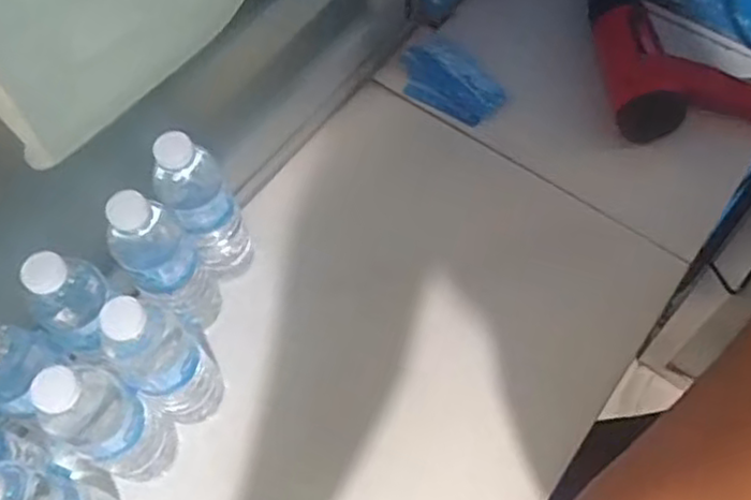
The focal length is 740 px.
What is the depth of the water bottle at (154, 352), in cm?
61.8
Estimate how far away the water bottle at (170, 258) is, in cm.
66.4
